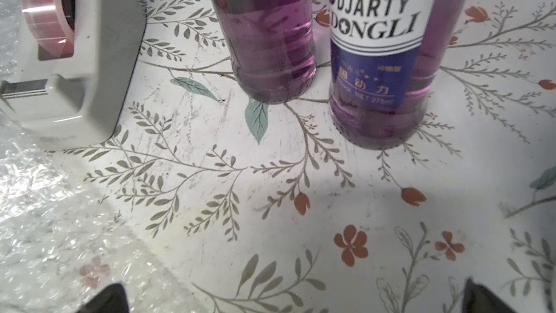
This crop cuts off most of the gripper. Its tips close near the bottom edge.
[request] Relative to my gripper, is the tape dispenser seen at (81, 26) on the left or the right?
[reply] left
[request] In its own camera frame, must the tool tip rise or drop to point straight at the tape dispenser?
[reply] up
[request] How far to go forward till I'm level with the tape dispenser in millimeters?
[reply] 140
